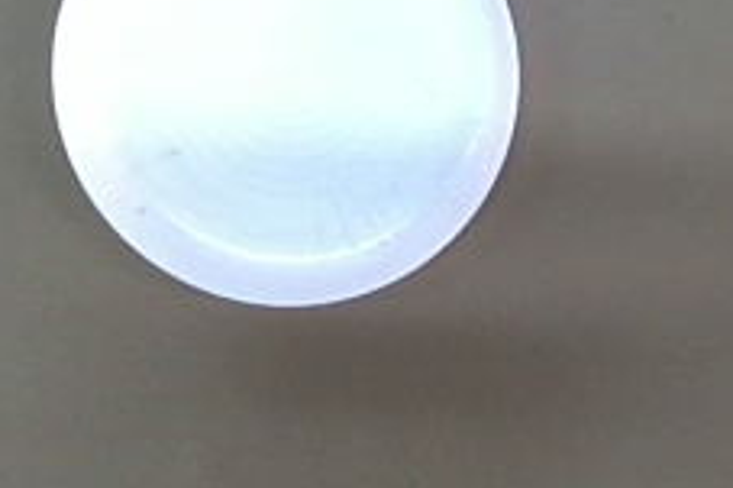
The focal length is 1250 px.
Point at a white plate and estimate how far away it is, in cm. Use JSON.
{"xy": [285, 46], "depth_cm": 50.7}
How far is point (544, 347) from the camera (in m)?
0.532
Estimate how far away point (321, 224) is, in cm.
52.1
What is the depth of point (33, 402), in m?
0.538
